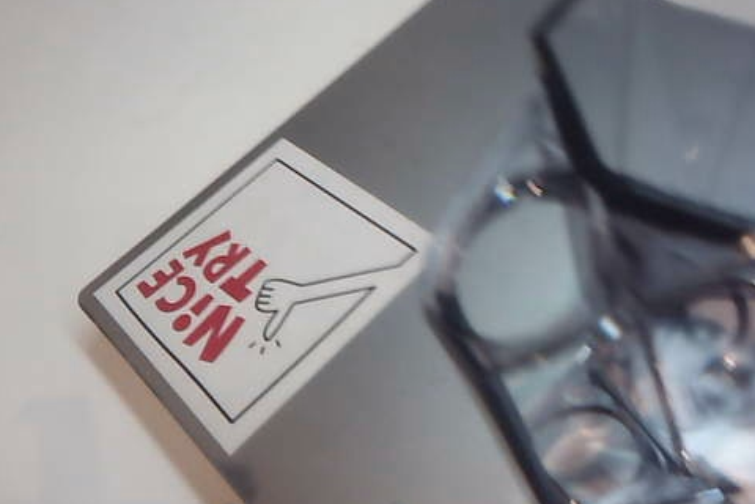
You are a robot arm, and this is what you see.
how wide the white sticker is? 9.1 centimetres
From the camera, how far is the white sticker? 23.7 centimetres
